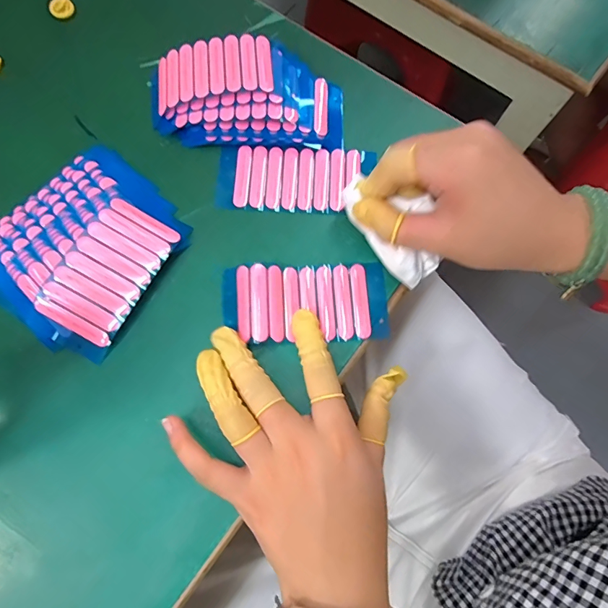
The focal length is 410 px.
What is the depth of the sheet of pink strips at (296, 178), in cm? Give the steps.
Opposite edges: (219, 162), (372, 169)
Actual size ≈ 11.5 cm
Size in the image = √((372 − 219)² + (169 − 162)²) = 153 px
Depth = focal length × actual size ÷ size in the image = 410 × 11.5 ÷ 153 = 30.8 cm
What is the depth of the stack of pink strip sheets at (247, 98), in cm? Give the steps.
Opposite edges: (153, 88), (341, 92)
Actual size ≈ 14.4 cm
Size in the image = √((341 − 153)² + (92 − 88)²) = 188 px
Depth = focal length × actual size ÷ size in the image = 410 × 14.4 ÷ 188 = 31.4 cm
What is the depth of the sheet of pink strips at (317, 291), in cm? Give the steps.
Opposite edges: (222, 303), (387, 303)
Actual size ≈ 11.3 cm
Size in the image = 387 − 222 = 165 px
Depth = focal length × actual size ÷ size in the image = 410 × 11.3 ÷ 165 = 28.1 cm
